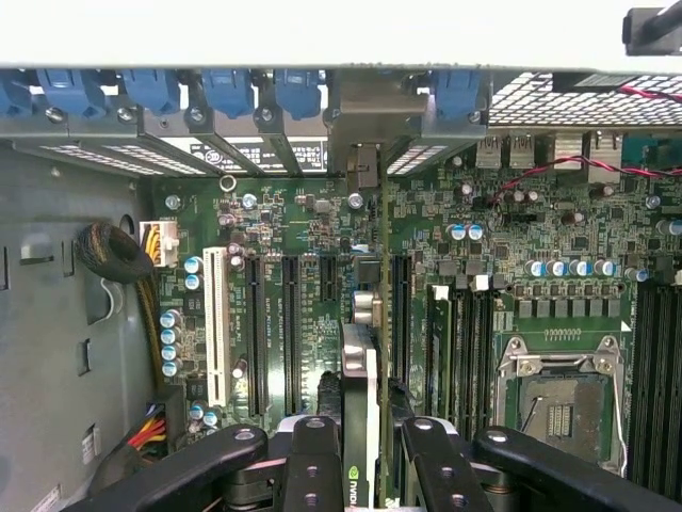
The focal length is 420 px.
(1) I'd like to know the distance between the graphics card near (360, 374) and the motherboard near (512, 229).
a. 99.9 cm b. 52.5 cm c. 14.5 cm d. 27.6 cm
Solution: c. 14.5 cm
(2) Depth estimate for the blue clips near (229, 91), please.
a. 5.0 cm b. 2.3 cm c. 23.5 cm d. 10.9 cm
Solution: d. 10.9 cm
(3) What depth does the camera see the motherboard near (512, 229) at?
a. 49.3 cm b. 23.6 cm
Solution: b. 23.6 cm
(4) What is the true 3D distance from the spot at pixel (607, 209) to the blue clips near (229, 91)?
a. 15.1 cm b. 22.3 cm
Solution: b. 22.3 cm
(5) Verify: the spot at pixel (271, 100) has smaller depth from the camera than the spot at pixel (299, 478).
a. Yes b. No
Solution: b. No
(6) please estimate depth for the graphics card near (360, 374)
a. 9.4 cm b. 13.8 cm c. 20.1 cm d. 6.5 cm
Solution: b. 13.8 cm
(7) Which object lies further away from the lens, the spot at pixel (25, 115) or the spot at pixel (536, 398)?
a. the spot at pixel (536, 398) b. the spot at pixel (25, 115)
Solution: a. the spot at pixel (536, 398)
